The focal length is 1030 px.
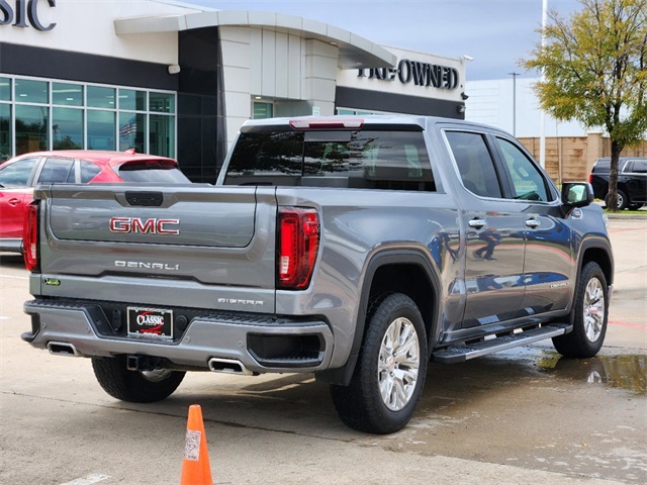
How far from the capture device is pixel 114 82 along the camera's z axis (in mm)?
28172

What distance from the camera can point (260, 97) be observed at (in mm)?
30766

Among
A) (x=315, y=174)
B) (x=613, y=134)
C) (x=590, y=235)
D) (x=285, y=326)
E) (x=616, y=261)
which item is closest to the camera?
(x=285, y=326)

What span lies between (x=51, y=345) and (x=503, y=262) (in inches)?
129

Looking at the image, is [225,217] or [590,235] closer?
[225,217]

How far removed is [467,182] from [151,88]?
23192mm

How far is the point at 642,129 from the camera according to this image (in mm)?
38094

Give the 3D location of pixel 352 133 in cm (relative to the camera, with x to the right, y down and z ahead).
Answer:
(21, -78, 733)

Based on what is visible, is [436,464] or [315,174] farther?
[315,174]

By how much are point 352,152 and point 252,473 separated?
276 cm

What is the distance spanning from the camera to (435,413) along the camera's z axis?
6.85 m

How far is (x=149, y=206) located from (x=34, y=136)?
2109cm

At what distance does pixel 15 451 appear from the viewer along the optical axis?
19.1 ft

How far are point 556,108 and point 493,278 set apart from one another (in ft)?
108

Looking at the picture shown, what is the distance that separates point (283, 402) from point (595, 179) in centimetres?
3357

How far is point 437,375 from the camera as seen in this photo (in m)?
8.26

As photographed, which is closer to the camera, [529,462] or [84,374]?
[529,462]

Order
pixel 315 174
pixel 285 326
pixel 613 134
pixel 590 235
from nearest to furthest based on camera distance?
pixel 285 326 < pixel 315 174 < pixel 590 235 < pixel 613 134

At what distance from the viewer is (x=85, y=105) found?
27297mm

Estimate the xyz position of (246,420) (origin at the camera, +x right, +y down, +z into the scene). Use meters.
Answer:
(-0.50, 1.14, 6.58)

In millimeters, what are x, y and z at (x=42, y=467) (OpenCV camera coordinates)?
(-1505, 1206, 5500)

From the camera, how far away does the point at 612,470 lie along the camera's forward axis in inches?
216

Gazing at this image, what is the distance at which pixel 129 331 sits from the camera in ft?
19.6
